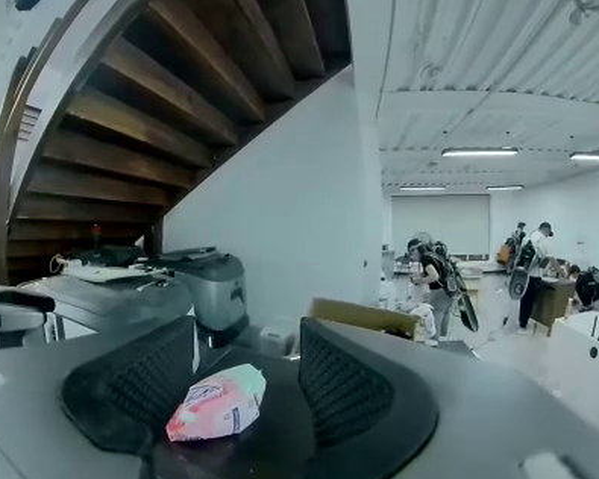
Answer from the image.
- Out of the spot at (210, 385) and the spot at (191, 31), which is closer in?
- The spot at (210, 385).
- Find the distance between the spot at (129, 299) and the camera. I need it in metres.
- 0.597 m.
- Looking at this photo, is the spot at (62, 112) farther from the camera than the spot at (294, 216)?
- Nope.
